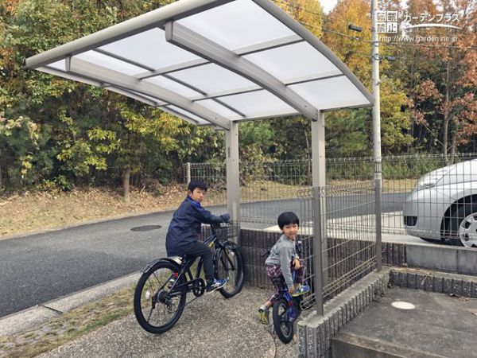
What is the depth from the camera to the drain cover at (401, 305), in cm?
338.6
